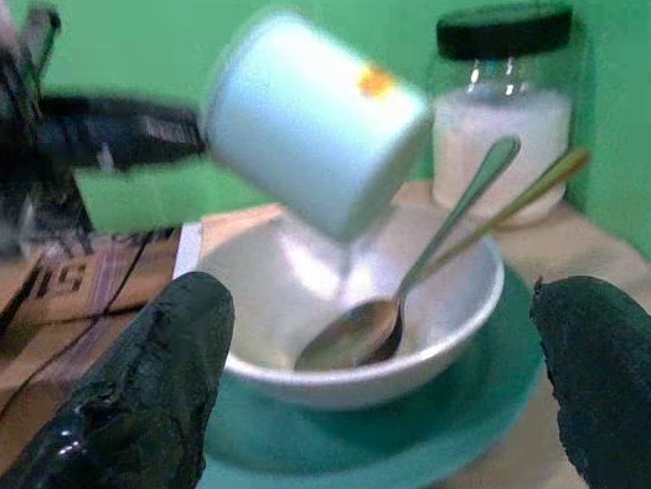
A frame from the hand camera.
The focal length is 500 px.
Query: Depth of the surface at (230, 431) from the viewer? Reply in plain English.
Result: The camera is separated from the surface at (230, 431) by 23.7 centimeters.
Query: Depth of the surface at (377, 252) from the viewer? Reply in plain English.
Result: The camera is separated from the surface at (377, 252) by 29.4 centimeters.
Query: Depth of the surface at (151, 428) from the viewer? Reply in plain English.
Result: The camera is separated from the surface at (151, 428) by 6.5 centimeters.
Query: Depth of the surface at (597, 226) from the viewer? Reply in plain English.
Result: The camera is separated from the surface at (597, 226) by 36.3 centimeters.
